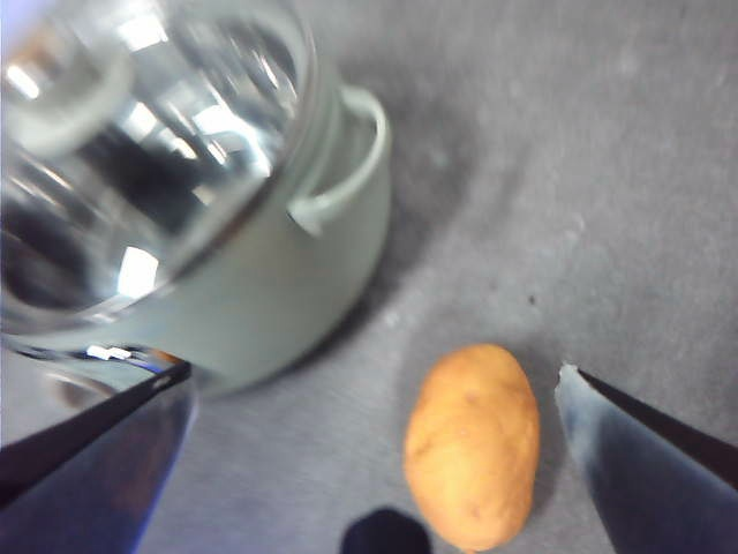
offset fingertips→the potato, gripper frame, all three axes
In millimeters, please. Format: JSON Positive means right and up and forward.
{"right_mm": 44, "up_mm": -79, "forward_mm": 81}
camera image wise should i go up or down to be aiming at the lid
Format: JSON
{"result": "up"}
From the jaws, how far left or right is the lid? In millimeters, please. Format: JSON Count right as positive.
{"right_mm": -121}
